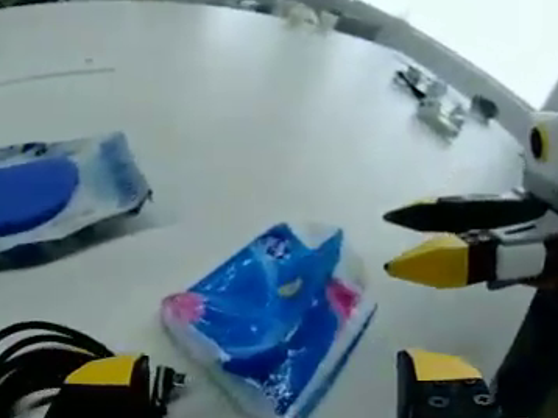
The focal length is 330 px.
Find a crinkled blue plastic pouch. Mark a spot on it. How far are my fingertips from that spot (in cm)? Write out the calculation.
Where the fingertips would meet: at (256, 344), depth ≈ 12.4 cm
Crinkled blue plastic pouch: at (270, 318), depth ≈ 19.4 cm
Forward = object depth − fingertip depth = 19.4 − 12.4 = 7.0 cm
Right of the fingertips ≈ 0.7 cm
Down from the fingertips ≈ 1.1 cm
Total distance = √(forward² + right² + down²) = √(7.0² + 0.7² + 1.1²) = 7.1 cm
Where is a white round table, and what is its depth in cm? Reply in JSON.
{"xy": [200, 97], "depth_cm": 41.4}
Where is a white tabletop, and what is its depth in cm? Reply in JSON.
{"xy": [247, 97], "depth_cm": 45.2}
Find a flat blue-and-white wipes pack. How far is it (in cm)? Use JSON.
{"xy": [21, 195], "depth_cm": 20.4}
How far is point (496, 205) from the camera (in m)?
0.201
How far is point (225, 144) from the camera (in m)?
0.348
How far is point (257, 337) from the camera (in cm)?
17.9
